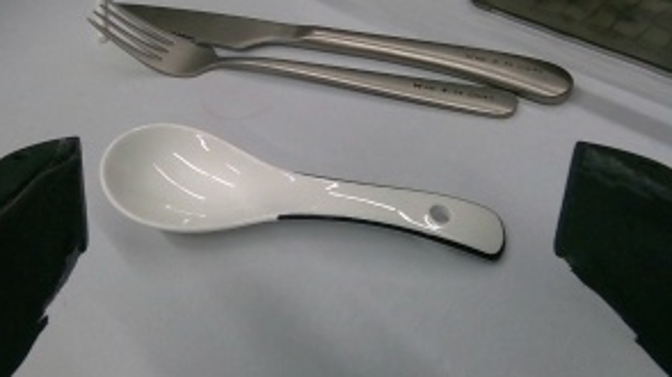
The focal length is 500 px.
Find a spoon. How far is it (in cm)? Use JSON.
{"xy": [186, 183], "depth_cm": 18.1}
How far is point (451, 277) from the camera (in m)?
0.146
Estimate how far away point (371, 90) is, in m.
0.202
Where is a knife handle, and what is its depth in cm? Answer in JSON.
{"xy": [524, 76], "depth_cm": 18.7}
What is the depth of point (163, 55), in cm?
24.4
